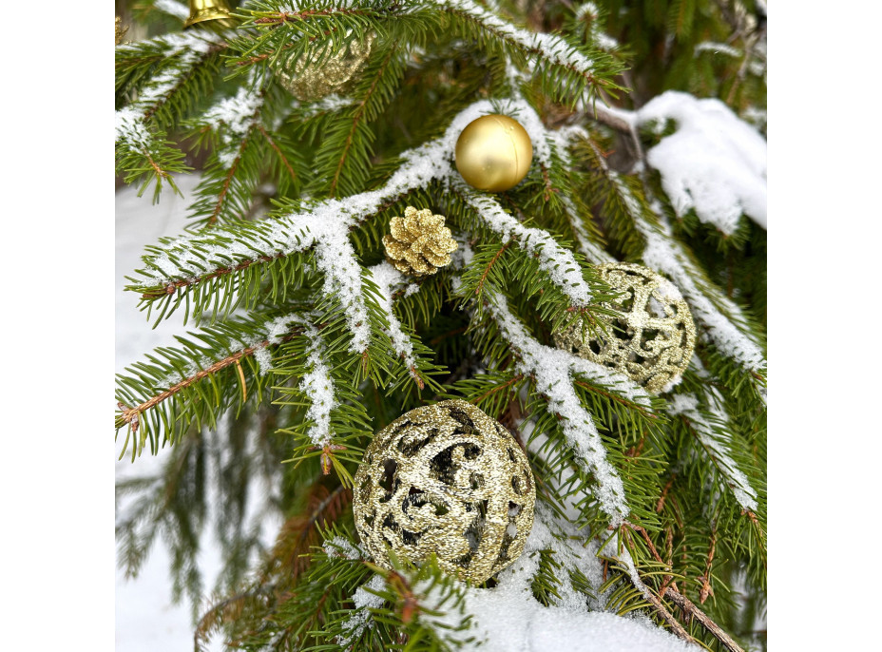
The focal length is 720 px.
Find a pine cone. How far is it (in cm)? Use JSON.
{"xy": [418, 242], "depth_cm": 35.1}
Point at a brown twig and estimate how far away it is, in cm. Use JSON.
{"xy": [196, 378], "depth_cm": 32.2}
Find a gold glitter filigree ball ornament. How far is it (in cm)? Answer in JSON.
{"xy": [446, 491], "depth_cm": 31.0}
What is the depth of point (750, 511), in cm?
36.7
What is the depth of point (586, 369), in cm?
35.4
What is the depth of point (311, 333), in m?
0.34
